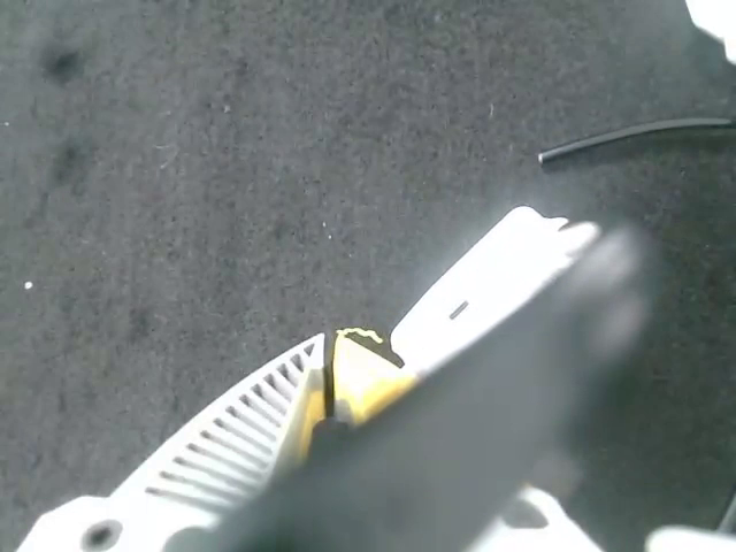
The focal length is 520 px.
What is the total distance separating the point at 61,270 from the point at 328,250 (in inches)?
3.37

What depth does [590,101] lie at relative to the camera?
155mm

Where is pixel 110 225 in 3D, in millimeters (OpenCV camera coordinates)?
(-78, -14, 167)

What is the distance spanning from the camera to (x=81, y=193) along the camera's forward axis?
171 mm

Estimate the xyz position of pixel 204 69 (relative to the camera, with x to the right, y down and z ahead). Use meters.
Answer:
(-0.050, -0.066, 0.174)

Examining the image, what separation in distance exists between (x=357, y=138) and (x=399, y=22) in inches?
1.63

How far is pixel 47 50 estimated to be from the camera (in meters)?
0.18

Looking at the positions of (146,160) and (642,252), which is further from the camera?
(146,160)

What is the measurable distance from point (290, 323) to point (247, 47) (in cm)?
9.3

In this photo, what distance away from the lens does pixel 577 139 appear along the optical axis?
15.4 cm

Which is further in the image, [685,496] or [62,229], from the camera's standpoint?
[62,229]

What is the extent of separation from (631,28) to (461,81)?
0.05 metres

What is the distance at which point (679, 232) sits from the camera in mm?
145

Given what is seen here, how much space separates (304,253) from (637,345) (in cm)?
9.6

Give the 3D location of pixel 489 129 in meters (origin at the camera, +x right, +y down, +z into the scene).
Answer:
(0.040, -0.042, 0.158)

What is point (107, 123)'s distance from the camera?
0.17 metres

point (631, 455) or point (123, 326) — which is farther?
point (123, 326)

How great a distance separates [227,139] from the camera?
16.8 cm

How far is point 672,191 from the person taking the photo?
0.484ft

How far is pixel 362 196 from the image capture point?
15.8 centimetres
